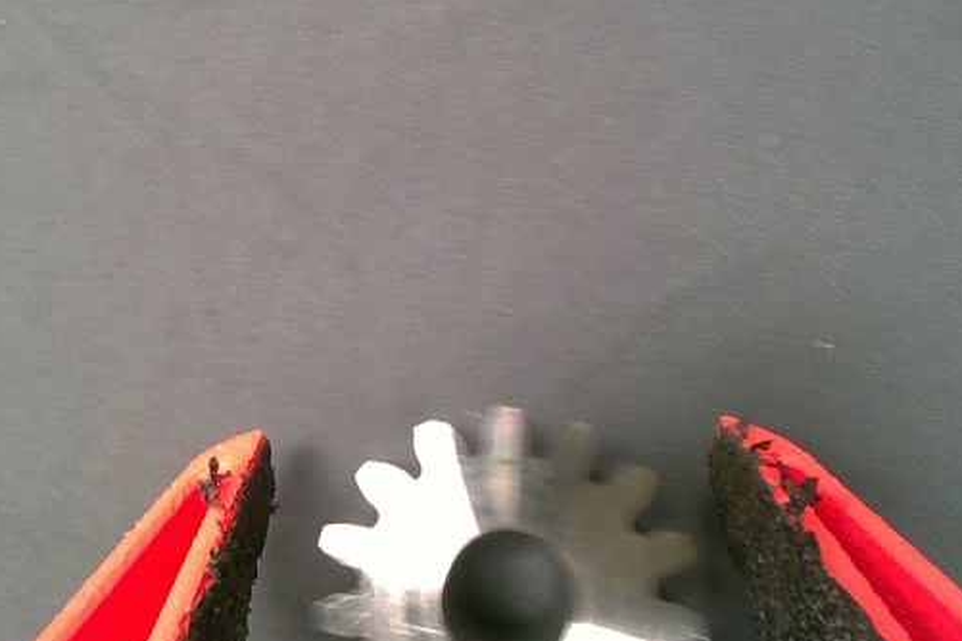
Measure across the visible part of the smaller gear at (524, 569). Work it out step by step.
Real size: about 3.8 cm
Endpoints: (358, 569), (678, 569)
Size in the image = 678 - 358 = 320 px
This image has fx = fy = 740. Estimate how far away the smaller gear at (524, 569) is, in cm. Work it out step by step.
Depth = focal length * real size / size in the image = 740 * 3.8 / 320 = 8.8 cm
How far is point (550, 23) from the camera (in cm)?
11.5
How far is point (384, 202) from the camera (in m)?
0.113
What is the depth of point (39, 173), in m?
0.123
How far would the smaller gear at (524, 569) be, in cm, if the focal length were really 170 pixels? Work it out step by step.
Depth = focal length * real size / size in the image = 170 * 3.8 / 320 = 2.0 cm
